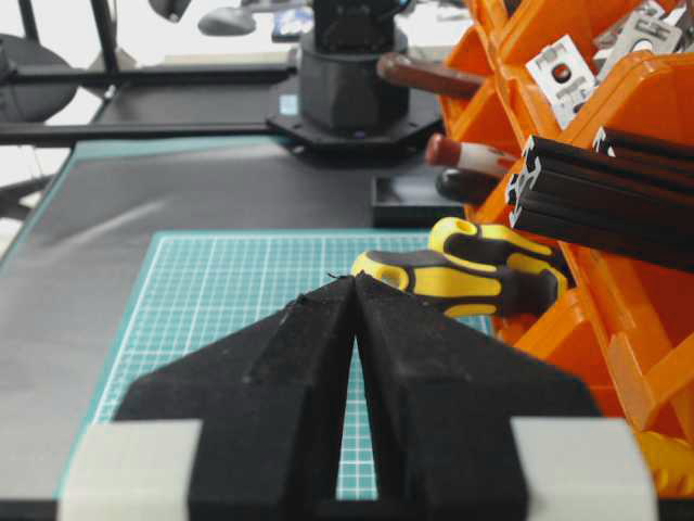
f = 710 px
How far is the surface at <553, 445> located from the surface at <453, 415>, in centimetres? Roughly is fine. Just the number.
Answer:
1
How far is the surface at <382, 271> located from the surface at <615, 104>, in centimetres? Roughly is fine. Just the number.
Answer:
11
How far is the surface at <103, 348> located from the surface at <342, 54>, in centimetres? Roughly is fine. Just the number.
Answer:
34
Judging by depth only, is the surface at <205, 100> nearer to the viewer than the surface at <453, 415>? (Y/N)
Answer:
N
